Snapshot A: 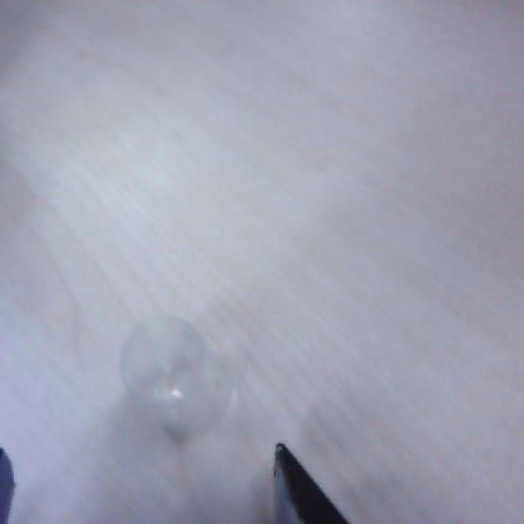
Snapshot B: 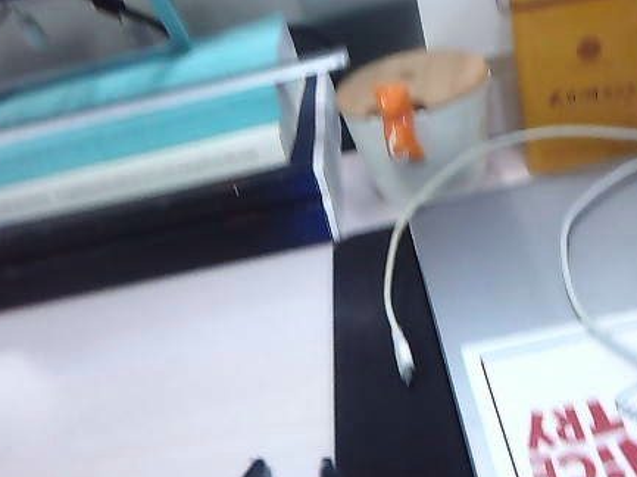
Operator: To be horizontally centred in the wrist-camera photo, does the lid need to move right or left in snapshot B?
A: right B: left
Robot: B
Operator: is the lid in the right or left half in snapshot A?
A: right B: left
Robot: B
